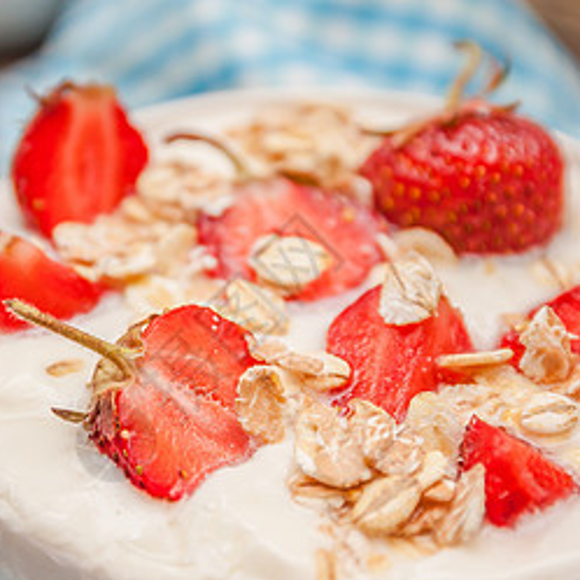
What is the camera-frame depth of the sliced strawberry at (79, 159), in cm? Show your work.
Edges: (72, 81), (72, 222)
True span across the view ≈ 2.3 cm
Span in pixels = 222 - 81 = 141 px
Focal length ≈ 2580 px
Distance = focal length · true span / span in pixels = 2580 · 2.3 / 141 = 42.1 cm
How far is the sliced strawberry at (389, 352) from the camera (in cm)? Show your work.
Edges: (325, 348), (471, 348)
True span across the view ≈ 2.1 cm
Span in pixels = 471 - 325 = 146 px
Distance = focal length · true span / span in pixels = 2580 · 2.1 / 146 = 37.1 cm
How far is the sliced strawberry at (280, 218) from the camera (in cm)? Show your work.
Edges: (198, 219), (367, 276)
True span across the view ≈ 2.8 cm
Span in pixels = √((367 - 198)² + (276 - 219)²) = 178 px
Distance = focal length · true span / span in pixels = 2580 · 2.8 / 178 = 40.6 cm
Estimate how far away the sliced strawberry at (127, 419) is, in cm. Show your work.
Edges: (5, 302), (252, 450)
True span across the view ≈ 4.1 cm
Span in pixels = √((252 - 5)² + (450 - 302)²) = 288 px
Distance = focal length · true span / span in pixels = 2580 · 4.1 / 288 = 36.7 cm
